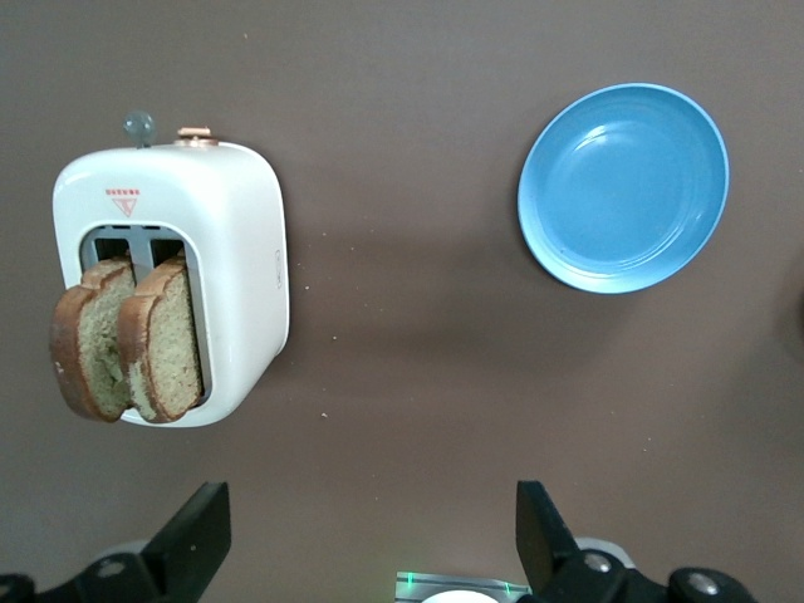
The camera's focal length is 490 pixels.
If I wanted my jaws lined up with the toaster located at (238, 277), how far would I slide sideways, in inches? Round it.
5in to the left
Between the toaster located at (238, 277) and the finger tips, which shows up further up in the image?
the toaster located at (238, 277)
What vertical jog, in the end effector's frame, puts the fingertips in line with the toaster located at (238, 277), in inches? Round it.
3in up
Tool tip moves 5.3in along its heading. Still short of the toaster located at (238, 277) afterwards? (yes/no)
yes
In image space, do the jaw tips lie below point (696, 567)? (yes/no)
no
